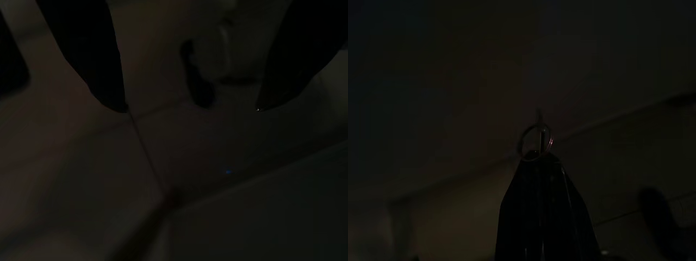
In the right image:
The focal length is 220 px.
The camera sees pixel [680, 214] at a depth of 59.3 centimeters.
